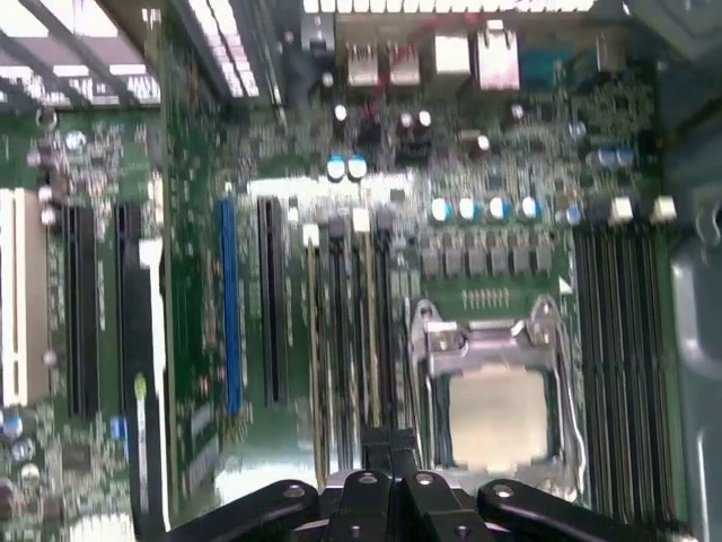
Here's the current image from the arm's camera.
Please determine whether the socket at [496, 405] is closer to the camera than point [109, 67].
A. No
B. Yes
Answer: A
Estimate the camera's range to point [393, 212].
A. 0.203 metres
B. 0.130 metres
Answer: A
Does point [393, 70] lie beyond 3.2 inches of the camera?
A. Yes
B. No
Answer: A
